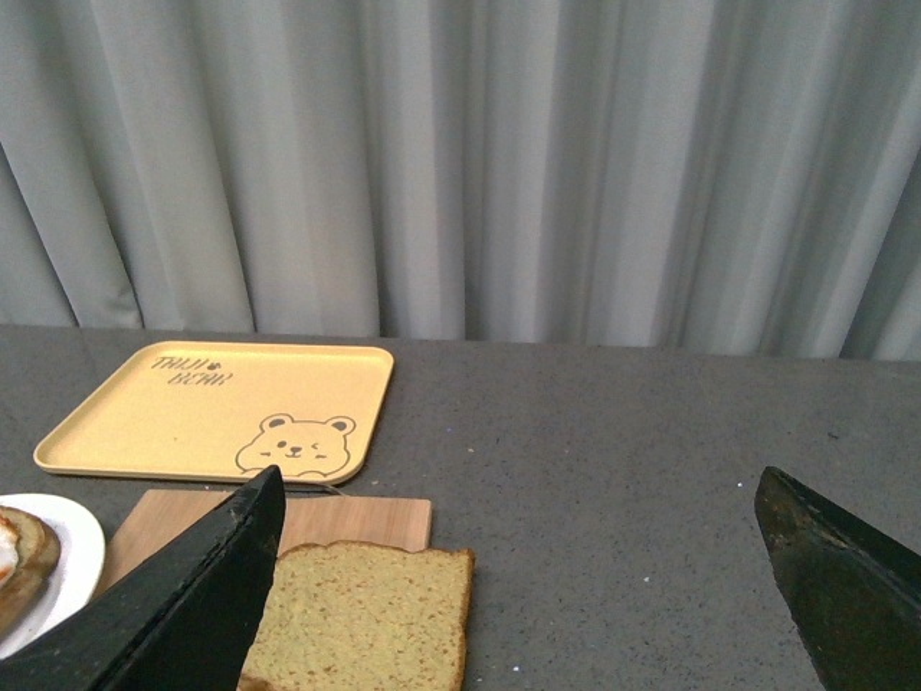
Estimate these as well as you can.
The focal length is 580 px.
Q: After exchanging the two side halves of this picture, would the right half contain the part of the plate at (72, 583)?
A: yes
Q: Which side should I shove the plate at (72, 583) from, left or right, so it slides out of the frame across the closer side edge?
A: right
